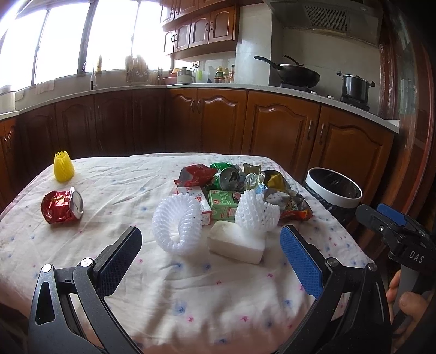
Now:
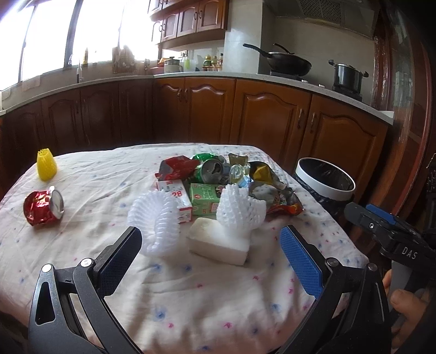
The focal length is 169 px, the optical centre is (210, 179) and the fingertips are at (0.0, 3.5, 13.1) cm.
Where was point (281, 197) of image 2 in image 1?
[292, 203]
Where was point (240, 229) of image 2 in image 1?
[257, 230]
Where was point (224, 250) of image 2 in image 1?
[242, 250]
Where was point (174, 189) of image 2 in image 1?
[194, 194]
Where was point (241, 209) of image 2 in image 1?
[258, 212]
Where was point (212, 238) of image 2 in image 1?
[231, 238]
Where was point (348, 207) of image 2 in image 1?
[359, 209]
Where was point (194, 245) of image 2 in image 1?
[215, 245]
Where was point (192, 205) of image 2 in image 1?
[212, 210]
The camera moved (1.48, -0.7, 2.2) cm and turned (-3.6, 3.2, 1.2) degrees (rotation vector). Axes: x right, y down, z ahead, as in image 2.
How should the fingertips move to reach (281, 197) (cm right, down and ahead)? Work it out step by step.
In image 1: (292, 203)
Lens distortion: small
Corrected for the turn = (292, 203) rotated by (3.6, -3.2, -1.2) degrees = (281, 190)
Disparity in y = 190 - 197 = -7 px, too small to triangulate
Estimated depth ~ 26.2 cm
Right of the camera ~ 11.9 cm
Down from the camera ~ 3.0 cm
From the fingertips = (right, down, depth) - fingertips = (11.9, 3.0, 26.2) - (0.0, 3.5, 13.1) = (11.9, -0.5, 13.1) cm
If I closed now, would that point be between the fingertips? no
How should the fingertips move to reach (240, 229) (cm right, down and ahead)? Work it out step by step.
In image 1: (257, 230)
Lens distortion: too large to triangulate
Estimated depth ~ 19.3 cm
Right of the camera ~ 3.7 cm
Down from the camera ~ 6.0 cm
From the fingertips = (right, down, depth) - fingertips = (3.7, 6.0, 19.3) - (0.0, 3.5, 13.1) = (3.7, 2.5, 6.2) cm
If I closed now, would that point be between the fingertips? no
